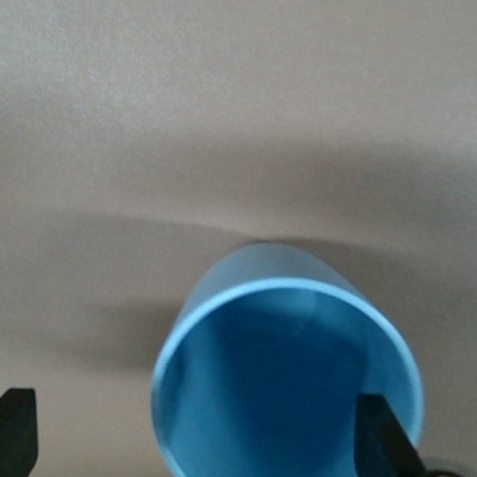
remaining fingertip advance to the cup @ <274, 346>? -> 9.1 cm forward.
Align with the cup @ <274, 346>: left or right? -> Hmm, right.
